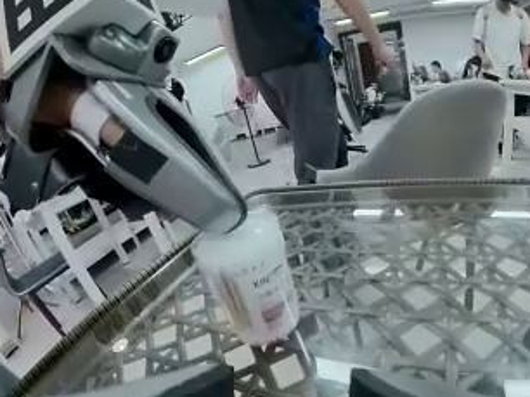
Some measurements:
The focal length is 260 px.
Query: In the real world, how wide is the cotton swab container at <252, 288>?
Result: approximately 5.0 cm
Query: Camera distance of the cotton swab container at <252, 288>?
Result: approximately 15.0 cm
